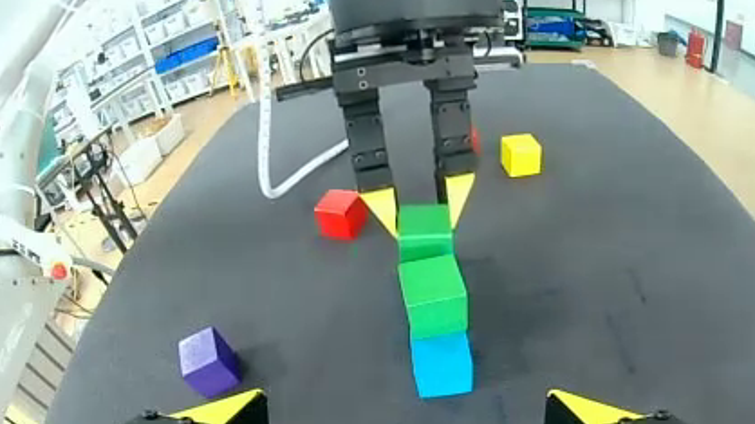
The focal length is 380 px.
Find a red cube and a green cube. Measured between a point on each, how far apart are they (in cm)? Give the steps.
Red cube: at (342, 212), depth: about 29.4 cm
Green cube: at (434, 289), depth: about 18.5 cm
Offset in the image plane: about 8.6 cm
Depth offset = 29.4 - 18.5 = 10.9 cm
Straight-line distance = sqrt(offset in the image plane^2 + depth offset^2) = sqrt(8.6^2 + 10.9^2) = 13.9 cm
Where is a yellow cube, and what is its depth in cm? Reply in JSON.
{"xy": [519, 148], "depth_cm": 33.4}
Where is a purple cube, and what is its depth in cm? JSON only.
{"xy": [210, 365], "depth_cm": 20.1}
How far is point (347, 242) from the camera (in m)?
0.31
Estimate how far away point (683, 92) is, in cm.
243.9
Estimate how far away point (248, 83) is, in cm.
201.7
